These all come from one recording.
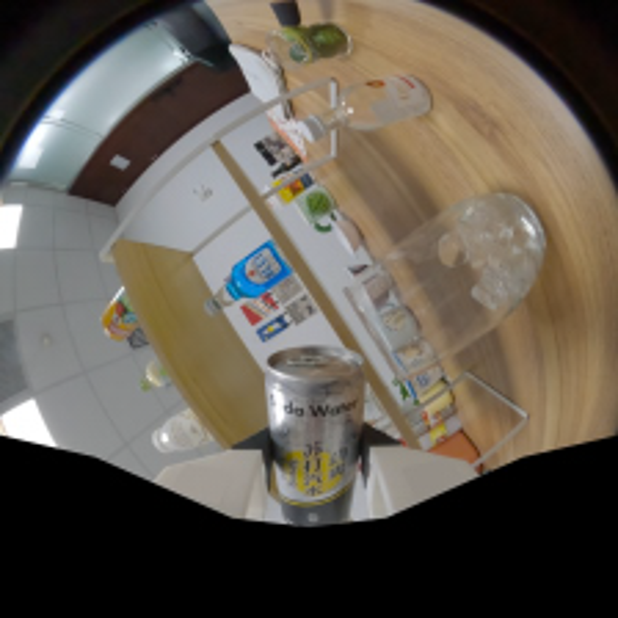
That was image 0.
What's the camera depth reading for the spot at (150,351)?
It's 1.89m away.
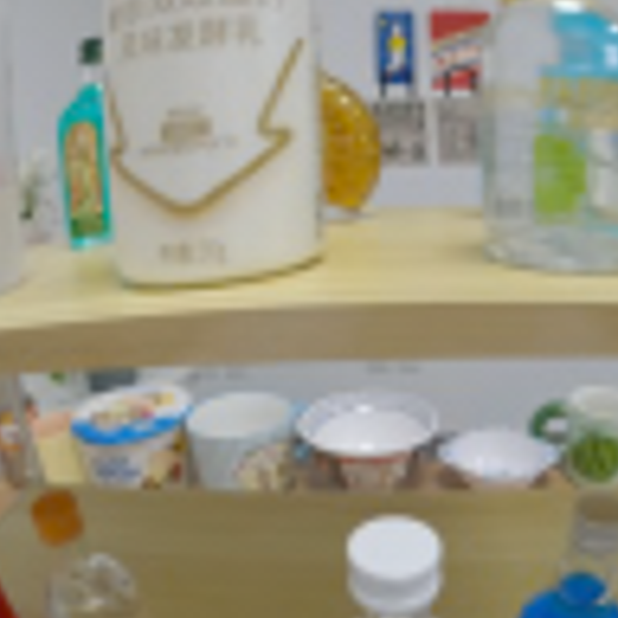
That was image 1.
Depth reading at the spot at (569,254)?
Somewhere near 0.11m.
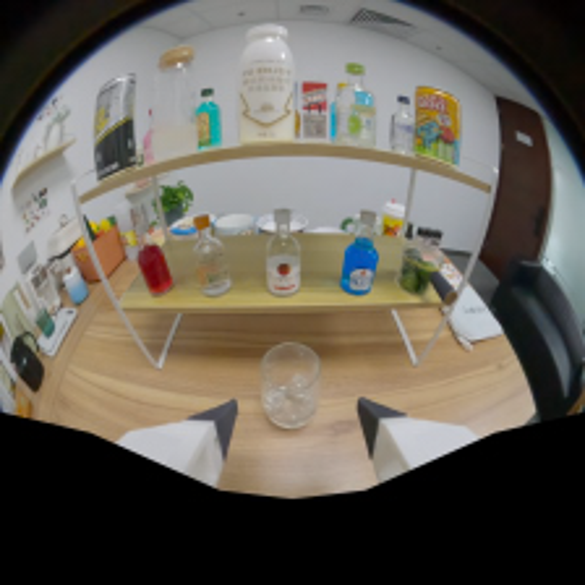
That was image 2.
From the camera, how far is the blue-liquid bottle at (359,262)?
Roughly 0.24m.
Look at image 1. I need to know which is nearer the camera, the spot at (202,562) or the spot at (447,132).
The closer one is the spot at (202,562).
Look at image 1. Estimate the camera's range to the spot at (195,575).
0.27m, roughly.
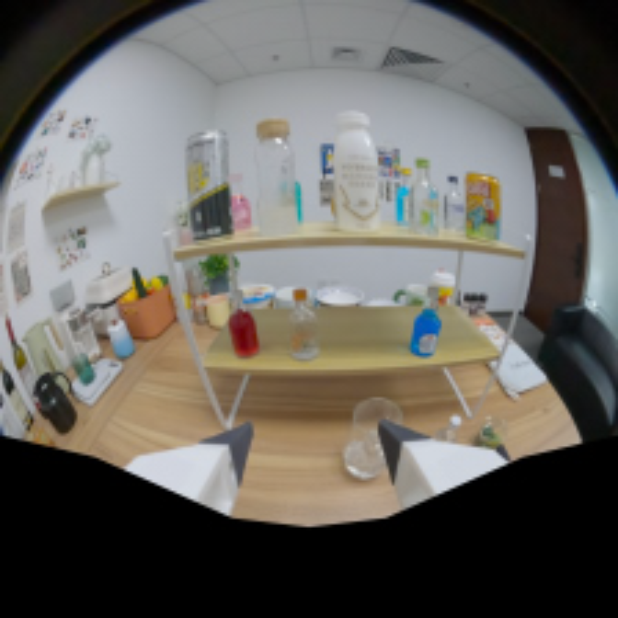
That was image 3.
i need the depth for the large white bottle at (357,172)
It's 0.22m away.
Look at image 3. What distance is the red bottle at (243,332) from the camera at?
It's 0.32m away.
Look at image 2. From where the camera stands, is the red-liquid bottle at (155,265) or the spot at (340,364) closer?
Looks like the red-liquid bottle at (155,265).
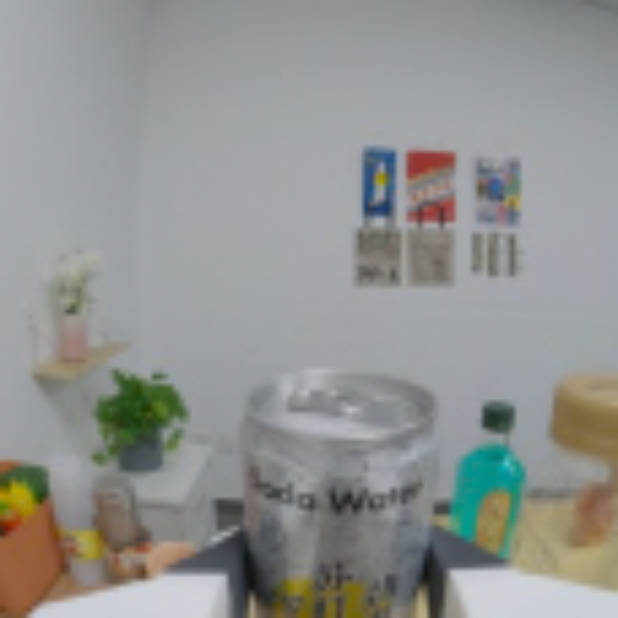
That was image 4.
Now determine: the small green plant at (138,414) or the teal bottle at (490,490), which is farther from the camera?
The small green plant, by depth.
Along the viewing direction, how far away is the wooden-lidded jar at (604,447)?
It's about 0.11m away.
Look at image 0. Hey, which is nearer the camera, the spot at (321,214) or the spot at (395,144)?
Looks like the spot at (395,144).
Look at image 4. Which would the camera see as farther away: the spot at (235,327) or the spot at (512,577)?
the spot at (235,327)
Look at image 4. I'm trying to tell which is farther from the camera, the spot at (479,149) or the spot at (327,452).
The spot at (479,149) is more distant.
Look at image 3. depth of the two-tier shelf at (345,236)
0.24m.
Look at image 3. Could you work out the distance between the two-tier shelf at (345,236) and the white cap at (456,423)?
About 0.29m, straight-line.
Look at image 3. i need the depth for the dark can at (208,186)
Roughly 0.23m from the viewpoint.
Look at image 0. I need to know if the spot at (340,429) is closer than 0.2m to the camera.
Yes
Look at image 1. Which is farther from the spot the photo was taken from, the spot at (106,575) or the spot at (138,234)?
The more distant is the spot at (106,575).
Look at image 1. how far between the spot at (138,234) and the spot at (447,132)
Somewhere around 1.84m.
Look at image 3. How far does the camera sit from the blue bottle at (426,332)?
It's roughly 0.30m from the lens.
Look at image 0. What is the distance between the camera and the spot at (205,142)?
Roughly 0.18m.
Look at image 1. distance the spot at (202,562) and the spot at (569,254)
Close to 0.25m.
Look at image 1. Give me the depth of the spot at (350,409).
About 0.63m from the camera.
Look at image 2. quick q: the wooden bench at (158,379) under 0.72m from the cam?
Yes
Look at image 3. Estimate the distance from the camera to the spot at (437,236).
Looks like 0.25m.
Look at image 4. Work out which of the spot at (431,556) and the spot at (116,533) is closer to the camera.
I'd say the spot at (431,556).
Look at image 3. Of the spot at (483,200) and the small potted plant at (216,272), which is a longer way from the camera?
The small potted plant at (216,272) is farther.
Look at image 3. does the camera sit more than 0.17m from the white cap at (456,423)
Yes
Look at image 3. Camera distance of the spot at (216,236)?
Somewhere near 0.26m.
